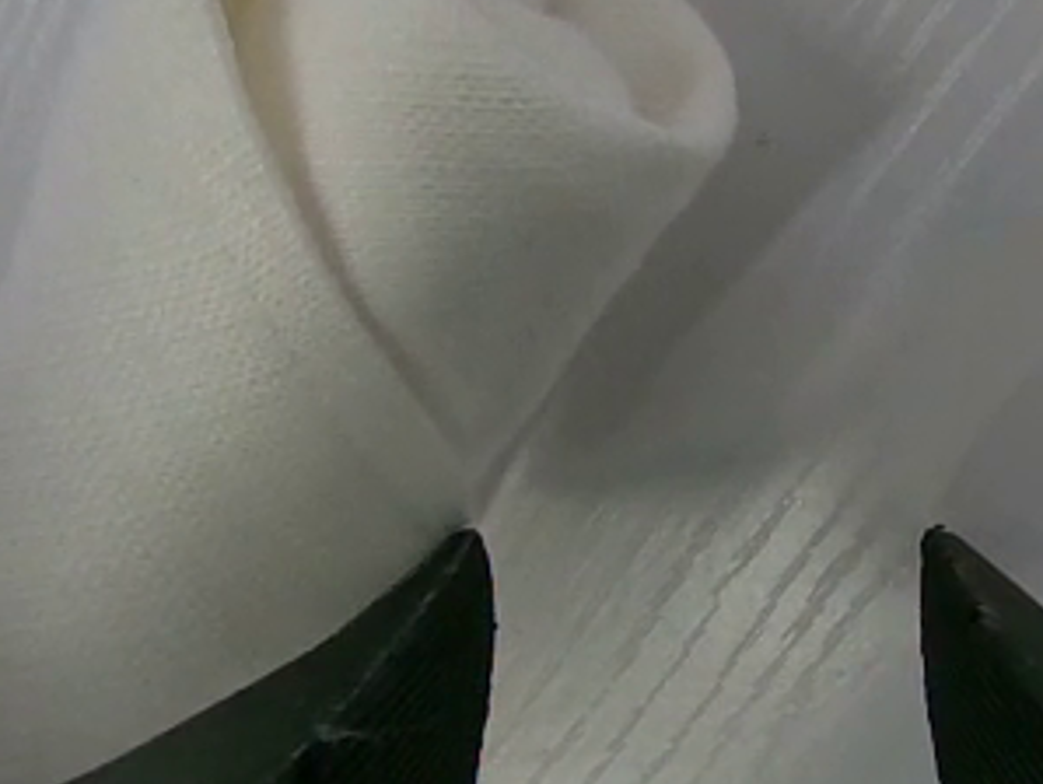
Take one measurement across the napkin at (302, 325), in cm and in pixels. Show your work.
Actual size ≈ 5.1 cm
Edges: (21, 234), (541, 402)
Apparent size = √((541 − 21)² + (402 − 234)²) = 546 px
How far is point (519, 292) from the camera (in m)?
0.12
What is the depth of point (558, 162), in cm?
11.3
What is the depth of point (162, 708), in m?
0.13
